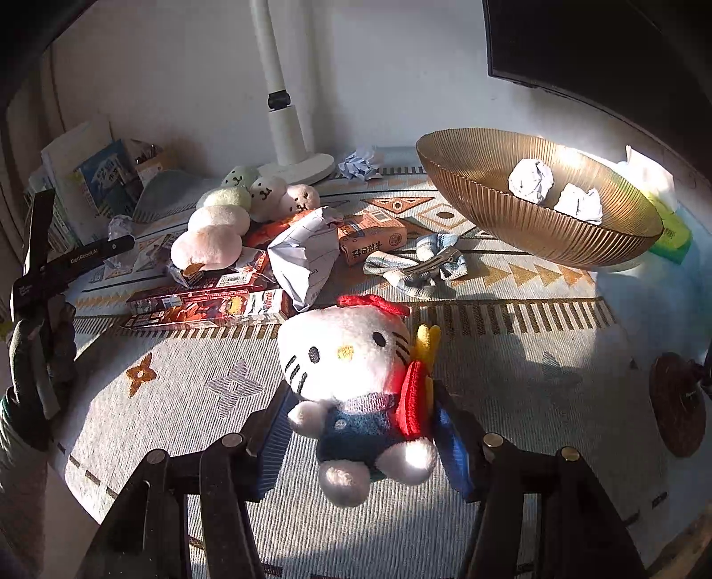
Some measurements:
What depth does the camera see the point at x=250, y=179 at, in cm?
23.9 centimetres.
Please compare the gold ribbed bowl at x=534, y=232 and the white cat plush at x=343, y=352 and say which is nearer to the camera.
The white cat plush.
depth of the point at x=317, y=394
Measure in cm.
9.8 centimetres.
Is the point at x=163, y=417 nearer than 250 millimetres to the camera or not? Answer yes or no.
Yes.
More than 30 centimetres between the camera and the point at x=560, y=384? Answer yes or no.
No.
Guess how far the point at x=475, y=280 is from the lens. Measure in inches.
7.6 inches.
